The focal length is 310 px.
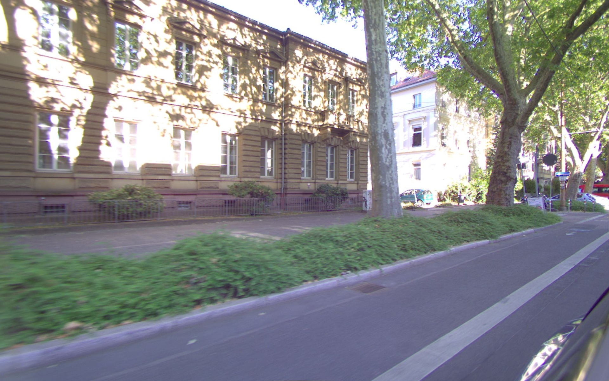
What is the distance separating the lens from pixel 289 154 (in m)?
18.9

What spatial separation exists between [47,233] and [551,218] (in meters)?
19.4

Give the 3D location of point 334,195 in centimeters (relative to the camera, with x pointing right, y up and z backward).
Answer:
(195, -45, -1816)

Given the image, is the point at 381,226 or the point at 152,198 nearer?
the point at 381,226

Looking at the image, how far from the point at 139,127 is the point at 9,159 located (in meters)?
4.67

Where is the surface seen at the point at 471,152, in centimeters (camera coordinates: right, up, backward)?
(2038, 392, -3754)

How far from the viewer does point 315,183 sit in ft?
67.2

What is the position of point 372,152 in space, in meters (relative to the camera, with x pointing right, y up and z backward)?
(2.08, 0.94, -9.07)

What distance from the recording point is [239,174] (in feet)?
57.4

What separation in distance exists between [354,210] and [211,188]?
8097mm

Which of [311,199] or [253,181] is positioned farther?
[311,199]

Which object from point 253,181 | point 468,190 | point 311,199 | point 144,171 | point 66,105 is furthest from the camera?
point 468,190

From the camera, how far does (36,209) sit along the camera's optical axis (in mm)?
11708

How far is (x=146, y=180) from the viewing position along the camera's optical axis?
14.2 m

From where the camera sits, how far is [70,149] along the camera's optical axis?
41.6ft

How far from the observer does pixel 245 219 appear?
13.3m

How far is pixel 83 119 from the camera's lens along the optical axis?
12692 millimetres

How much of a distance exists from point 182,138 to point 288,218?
6.68 m

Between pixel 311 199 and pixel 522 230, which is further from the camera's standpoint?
pixel 311 199

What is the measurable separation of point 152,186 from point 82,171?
2879 millimetres

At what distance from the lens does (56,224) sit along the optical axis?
10.9m

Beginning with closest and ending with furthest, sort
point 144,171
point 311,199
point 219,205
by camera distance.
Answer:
point 144,171 < point 219,205 < point 311,199

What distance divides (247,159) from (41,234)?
33.3 feet
